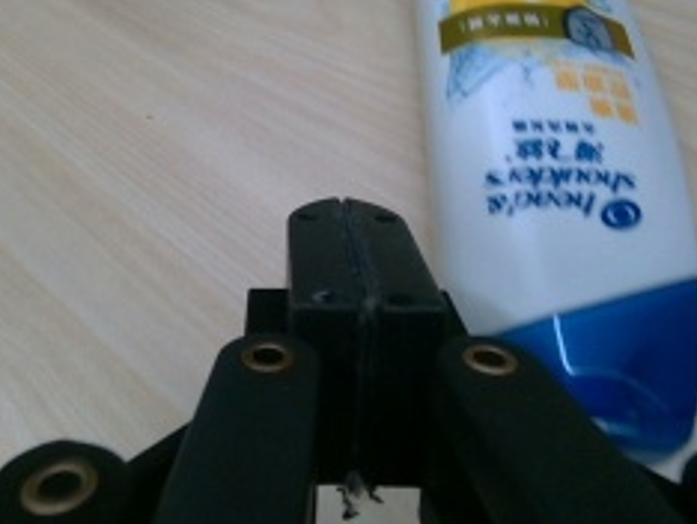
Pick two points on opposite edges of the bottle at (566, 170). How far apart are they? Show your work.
Actual size ≈ 5.6 cm
Edge pixels: (432, 181), (679, 162)
Size in the image = √((679 − 432)² + (181 − 162)²) = 248 px
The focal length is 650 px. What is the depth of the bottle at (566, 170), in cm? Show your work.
Depth = focal length × actual size / size in the image = 650 × 5.6 / 248 = 14.7 cm
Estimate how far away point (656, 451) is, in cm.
11.8
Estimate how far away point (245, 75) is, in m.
0.22
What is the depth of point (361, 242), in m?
0.09
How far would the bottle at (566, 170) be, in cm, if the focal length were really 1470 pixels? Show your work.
Depth = focal length × actual size / size in the image = 1470 × 5.6 / 248 = 33.2 cm
